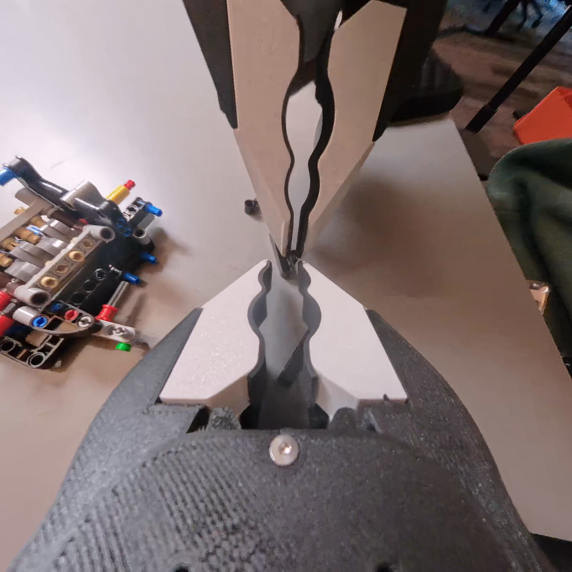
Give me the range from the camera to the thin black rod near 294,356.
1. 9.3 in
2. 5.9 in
2.
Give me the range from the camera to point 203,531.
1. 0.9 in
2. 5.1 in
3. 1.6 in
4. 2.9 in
3.
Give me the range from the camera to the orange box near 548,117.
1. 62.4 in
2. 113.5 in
1.
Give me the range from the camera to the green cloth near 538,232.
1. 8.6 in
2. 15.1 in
1.
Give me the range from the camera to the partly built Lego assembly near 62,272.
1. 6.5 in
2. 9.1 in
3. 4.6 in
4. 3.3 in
3.
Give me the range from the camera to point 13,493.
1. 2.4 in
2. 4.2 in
2.
